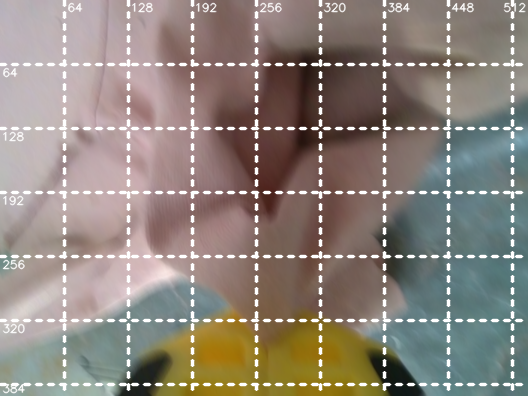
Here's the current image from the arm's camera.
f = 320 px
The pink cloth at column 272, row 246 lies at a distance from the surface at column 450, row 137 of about 87 mm.
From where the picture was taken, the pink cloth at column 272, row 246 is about 79 mm away.
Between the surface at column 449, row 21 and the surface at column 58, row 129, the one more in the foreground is the surface at column 449, row 21.
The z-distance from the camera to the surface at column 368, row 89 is 111 mm.
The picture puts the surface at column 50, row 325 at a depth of 296 mm.
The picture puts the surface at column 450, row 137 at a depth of 121 mm.
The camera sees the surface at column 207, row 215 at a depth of 90 mm.
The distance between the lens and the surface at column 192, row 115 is 93 mm.
